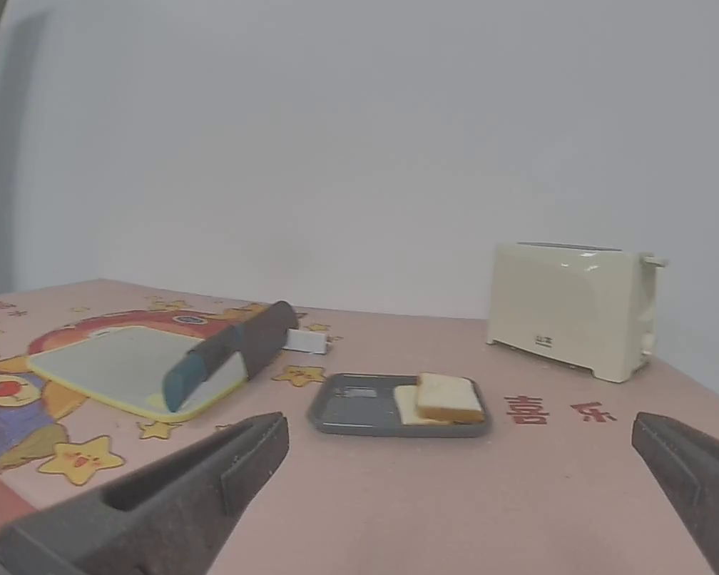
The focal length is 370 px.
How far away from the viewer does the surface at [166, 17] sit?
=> 0.773 meters
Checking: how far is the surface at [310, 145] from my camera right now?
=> 0.729 meters
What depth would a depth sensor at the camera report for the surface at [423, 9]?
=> 0.632 meters
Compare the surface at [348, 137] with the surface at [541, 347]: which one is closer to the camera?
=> The surface at [541, 347]
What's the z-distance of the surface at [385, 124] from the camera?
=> 0.689 meters
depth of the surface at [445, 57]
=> 0.640 meters
